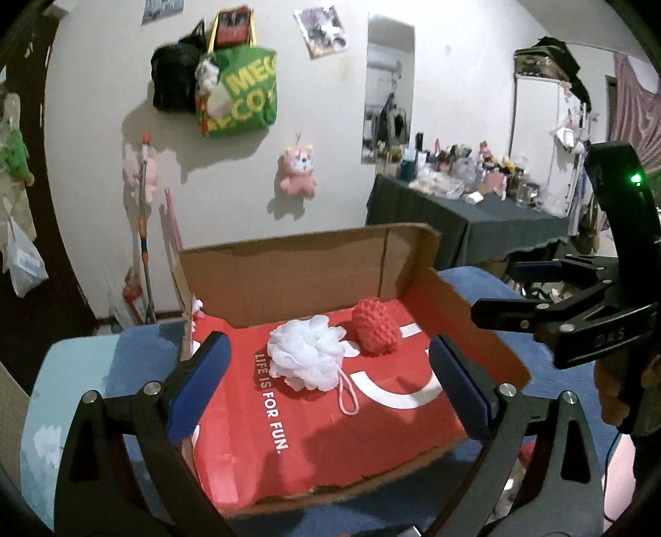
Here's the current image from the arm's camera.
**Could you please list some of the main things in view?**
There is a cardboard box holding a white mesh puff and a red knobbly item, a green bag, a pink plush toy, a wall mirror and a cluttered table.

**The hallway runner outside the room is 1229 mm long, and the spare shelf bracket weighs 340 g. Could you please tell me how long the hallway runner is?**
The hallway runner is 1229 mm long.

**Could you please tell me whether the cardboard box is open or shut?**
It is open.

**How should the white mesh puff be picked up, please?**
Gently, with a light grip, keeping its cord from snagging.

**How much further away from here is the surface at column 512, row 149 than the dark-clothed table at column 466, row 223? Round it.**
69 cm.

